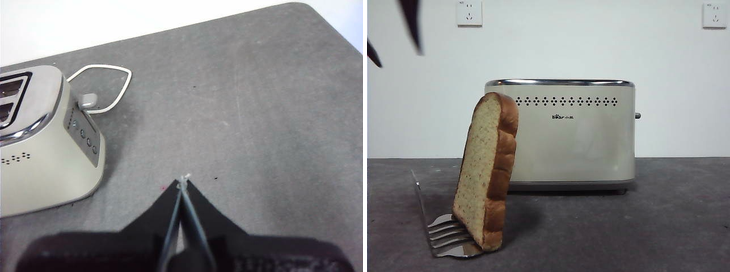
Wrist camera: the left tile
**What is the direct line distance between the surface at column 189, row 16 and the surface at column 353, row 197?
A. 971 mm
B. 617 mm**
B

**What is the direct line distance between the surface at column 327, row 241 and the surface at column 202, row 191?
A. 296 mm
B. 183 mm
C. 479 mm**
B

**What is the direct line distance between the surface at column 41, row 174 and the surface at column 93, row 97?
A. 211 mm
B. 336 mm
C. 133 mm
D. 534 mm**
C

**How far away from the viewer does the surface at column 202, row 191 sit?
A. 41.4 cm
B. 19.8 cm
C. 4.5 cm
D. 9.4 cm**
A

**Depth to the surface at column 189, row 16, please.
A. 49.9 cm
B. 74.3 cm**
B

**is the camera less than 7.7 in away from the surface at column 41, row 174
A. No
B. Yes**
A

